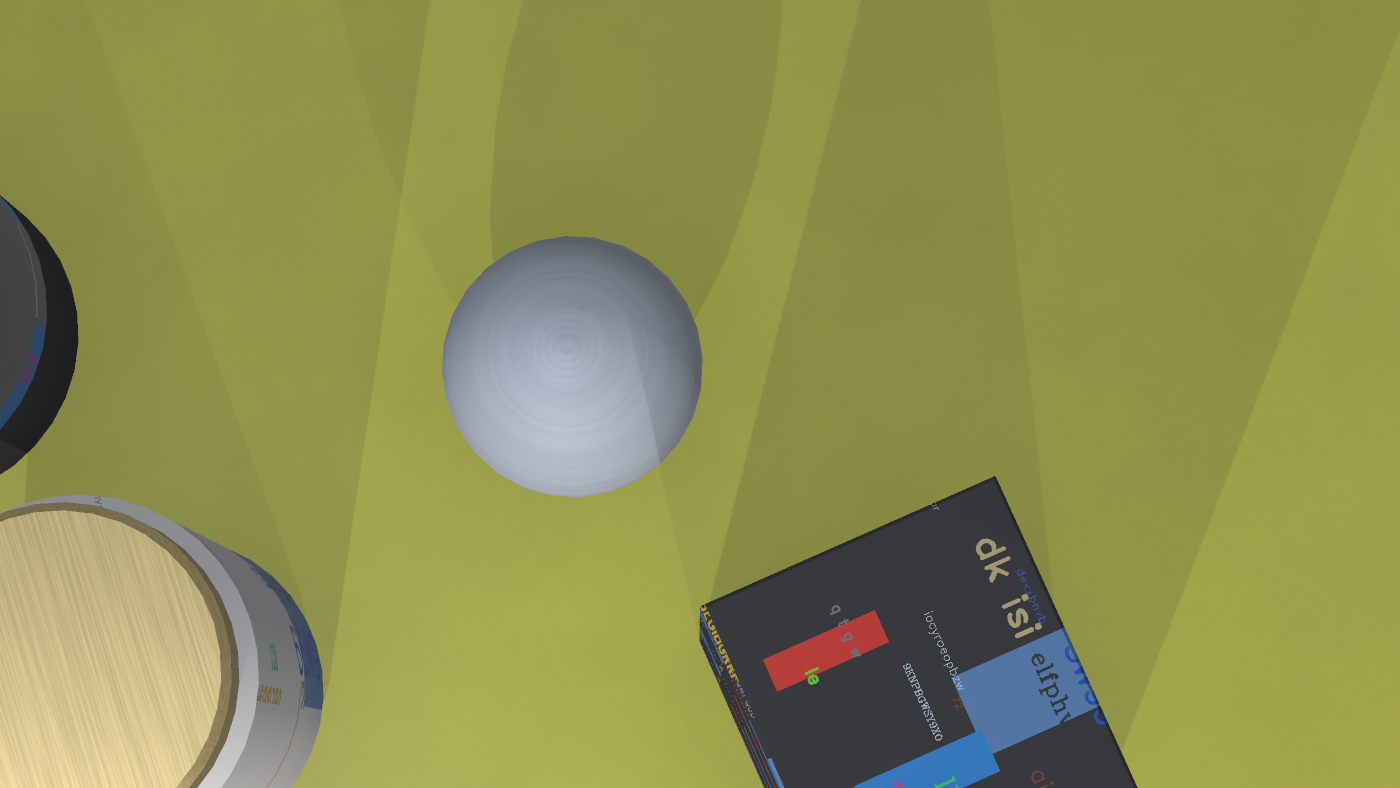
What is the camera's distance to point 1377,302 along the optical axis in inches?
31.96

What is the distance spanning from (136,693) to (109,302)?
0.603 feet

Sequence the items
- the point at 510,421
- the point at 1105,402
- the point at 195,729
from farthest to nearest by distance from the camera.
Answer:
the point at 1105,402 > the point at 510,421 > the point at 195,729

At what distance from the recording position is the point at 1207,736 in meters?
0.80

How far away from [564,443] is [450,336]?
1.69 inches

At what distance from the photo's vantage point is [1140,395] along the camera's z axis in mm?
809

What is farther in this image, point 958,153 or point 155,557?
point 958,153

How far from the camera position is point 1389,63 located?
2.691ft

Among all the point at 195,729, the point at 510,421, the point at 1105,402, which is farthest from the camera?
the point at 1105,402

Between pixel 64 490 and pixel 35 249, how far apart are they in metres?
0.07

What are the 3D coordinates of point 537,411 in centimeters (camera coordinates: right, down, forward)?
(-4.0, 0.4, 74.5)

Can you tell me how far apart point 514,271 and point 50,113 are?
150 mm

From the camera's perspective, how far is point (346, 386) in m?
0.81

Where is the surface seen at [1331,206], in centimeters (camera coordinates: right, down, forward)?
(17.0, -5.0, 81.5)

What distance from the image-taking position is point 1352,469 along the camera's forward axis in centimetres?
80.6

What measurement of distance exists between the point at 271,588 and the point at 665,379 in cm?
11.2

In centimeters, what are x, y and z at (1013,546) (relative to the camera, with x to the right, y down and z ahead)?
(6.6, 3.2, 64.0)

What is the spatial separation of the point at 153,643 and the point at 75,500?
44 mm

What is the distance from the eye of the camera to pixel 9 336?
735 mm

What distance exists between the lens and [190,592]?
25.91 inches

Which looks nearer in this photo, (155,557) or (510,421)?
(155,557)

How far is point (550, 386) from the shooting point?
743mm

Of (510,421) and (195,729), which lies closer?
(195,729)
